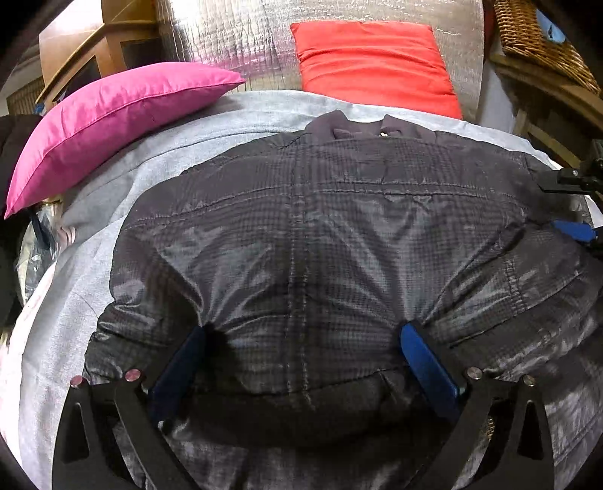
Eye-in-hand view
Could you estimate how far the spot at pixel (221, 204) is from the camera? approx. 13.3 cm
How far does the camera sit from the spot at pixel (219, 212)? approx. 13.0 cm
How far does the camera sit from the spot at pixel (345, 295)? approx. 10.9 cm
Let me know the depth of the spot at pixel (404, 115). approx. 31.2 cm
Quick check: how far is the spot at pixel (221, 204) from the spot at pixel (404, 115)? approx. 35.6 cm
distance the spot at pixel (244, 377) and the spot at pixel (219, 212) approx. 9.1 cm
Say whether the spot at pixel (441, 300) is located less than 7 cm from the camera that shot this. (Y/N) N
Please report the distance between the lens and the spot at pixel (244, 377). approx. 9.2 cm
